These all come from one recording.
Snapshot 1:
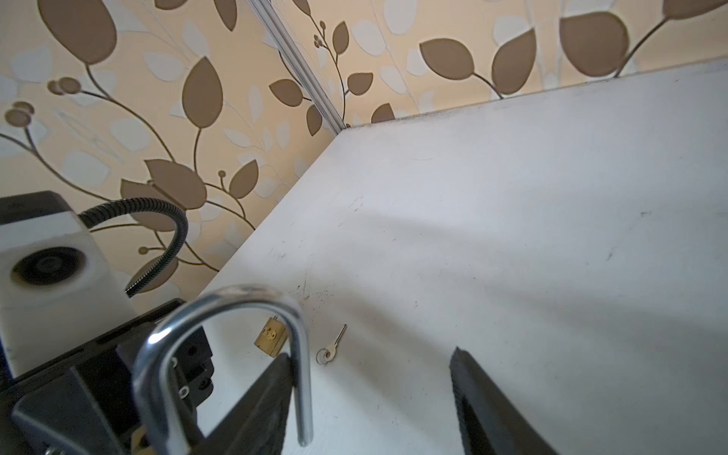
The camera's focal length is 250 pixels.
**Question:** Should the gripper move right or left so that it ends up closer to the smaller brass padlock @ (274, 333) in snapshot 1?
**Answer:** Left

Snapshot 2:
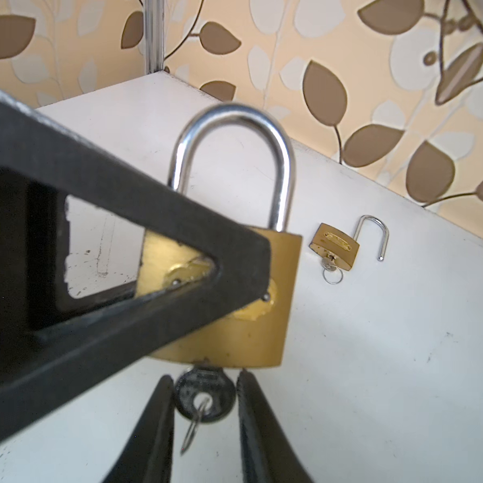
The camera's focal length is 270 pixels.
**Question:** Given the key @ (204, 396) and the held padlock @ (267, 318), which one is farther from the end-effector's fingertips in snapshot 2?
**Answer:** The held padlock

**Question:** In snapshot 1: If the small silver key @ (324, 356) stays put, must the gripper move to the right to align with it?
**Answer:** No

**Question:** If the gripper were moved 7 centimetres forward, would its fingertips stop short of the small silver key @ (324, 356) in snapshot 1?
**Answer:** Yes

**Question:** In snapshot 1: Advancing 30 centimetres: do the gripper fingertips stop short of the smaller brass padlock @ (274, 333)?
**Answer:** No

